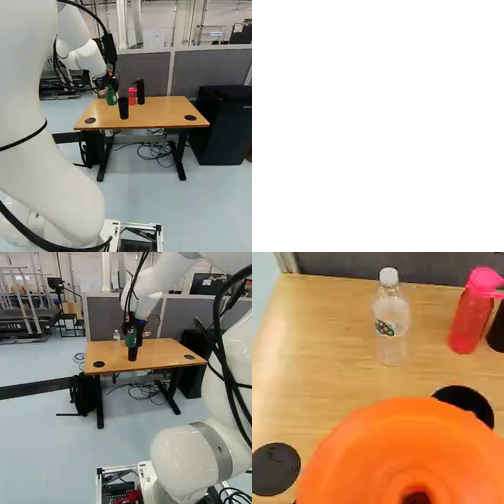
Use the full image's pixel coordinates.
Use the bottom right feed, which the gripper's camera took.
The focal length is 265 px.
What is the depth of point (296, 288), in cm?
66.4
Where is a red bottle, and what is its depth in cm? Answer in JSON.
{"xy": [472, 318], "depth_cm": 50.8}
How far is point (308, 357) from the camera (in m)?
0.570
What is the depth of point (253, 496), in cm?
43.5
